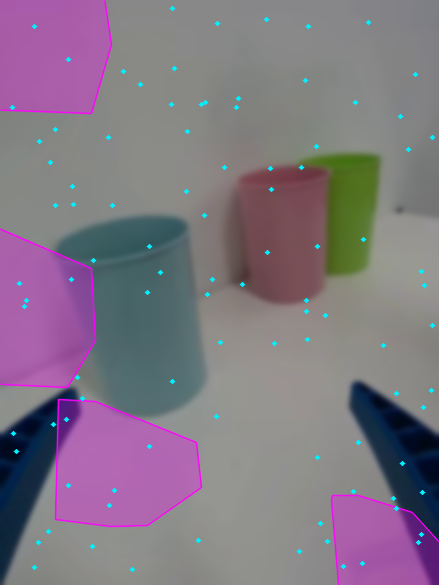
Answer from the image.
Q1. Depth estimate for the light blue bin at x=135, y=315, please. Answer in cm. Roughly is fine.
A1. Approximately 40 cm.

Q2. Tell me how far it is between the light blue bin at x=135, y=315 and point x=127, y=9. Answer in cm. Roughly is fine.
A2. It's about 43 cm.

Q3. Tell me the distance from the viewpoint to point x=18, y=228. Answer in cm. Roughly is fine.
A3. The camera is 51 cm from point x=18, y=228.

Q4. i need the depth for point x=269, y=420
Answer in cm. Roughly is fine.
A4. Somewhere near 44 cm.

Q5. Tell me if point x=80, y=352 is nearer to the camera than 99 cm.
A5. yes

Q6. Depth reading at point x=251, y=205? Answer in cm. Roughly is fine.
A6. 62 cm or so.

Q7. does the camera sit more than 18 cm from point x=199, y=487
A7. yes

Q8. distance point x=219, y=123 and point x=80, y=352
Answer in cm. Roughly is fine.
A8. They're about 47 cm apart.

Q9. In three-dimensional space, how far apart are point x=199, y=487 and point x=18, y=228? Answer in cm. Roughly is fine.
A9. Around 42 cm.

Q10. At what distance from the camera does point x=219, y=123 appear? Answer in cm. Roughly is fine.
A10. Around 63 cm.

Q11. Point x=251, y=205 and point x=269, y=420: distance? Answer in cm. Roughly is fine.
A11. ~35 cm

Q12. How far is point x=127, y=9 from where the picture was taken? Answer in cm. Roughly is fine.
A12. Depth: 49 cm.

